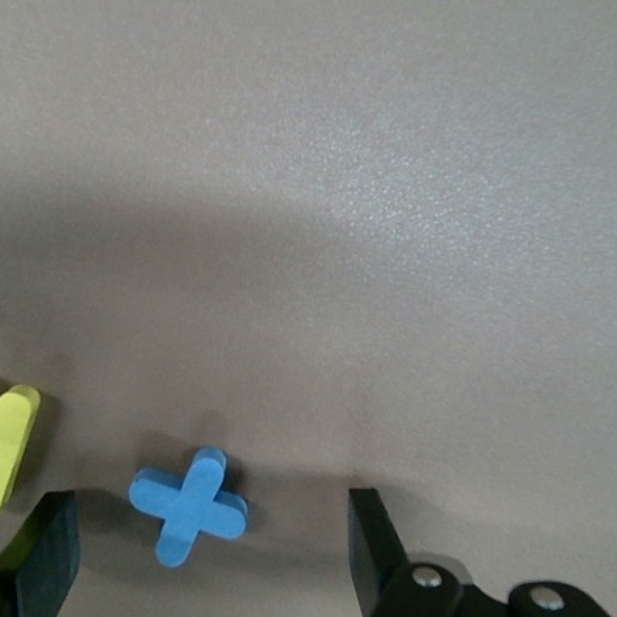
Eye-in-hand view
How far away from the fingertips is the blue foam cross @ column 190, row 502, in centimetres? 1.9
